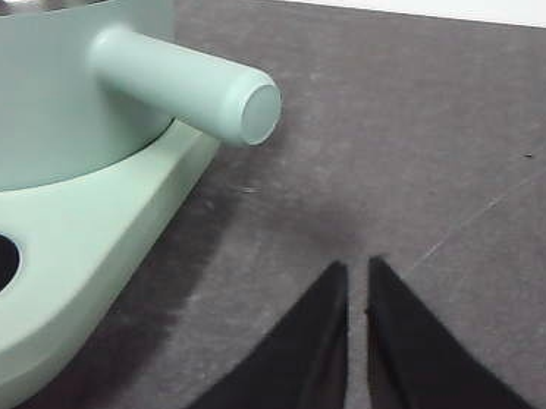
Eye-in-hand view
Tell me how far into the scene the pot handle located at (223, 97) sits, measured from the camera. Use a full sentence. Seen from the camera, the pot handle located at (223, 97) lies at a depth of 25 centimetres.
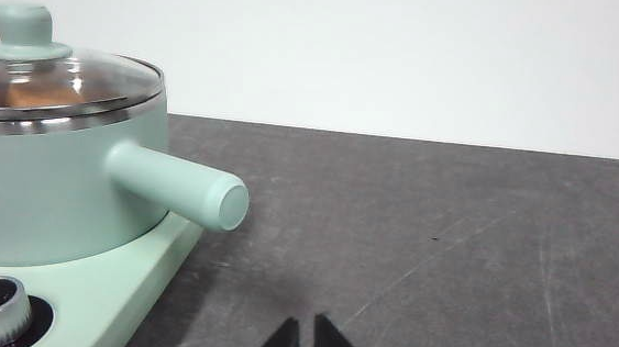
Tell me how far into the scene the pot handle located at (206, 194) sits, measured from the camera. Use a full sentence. Seen from the camera, the pot handle located at (206, 194) lies at a depth of 25 centimetres.
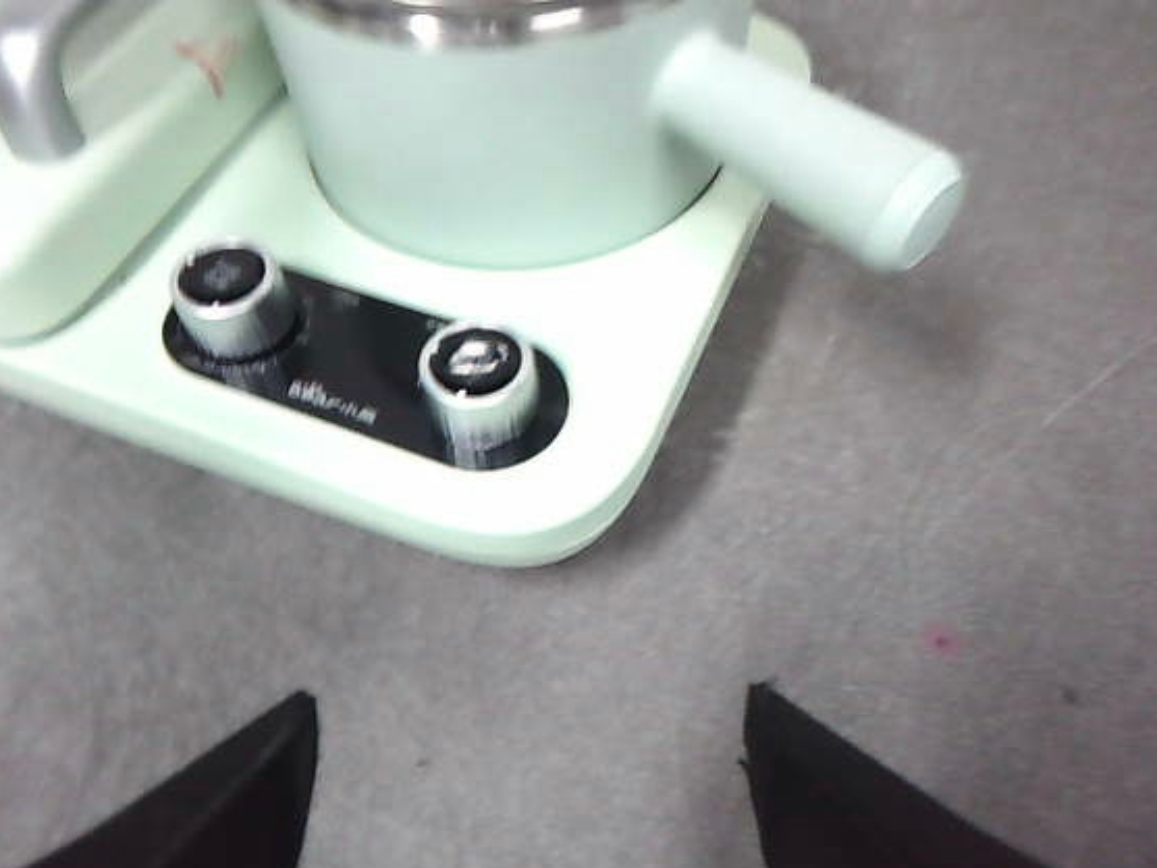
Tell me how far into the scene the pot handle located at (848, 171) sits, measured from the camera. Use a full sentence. Seen from the camera, the pot handle located at (848, 171) lies at a depth of 23 centimetres.
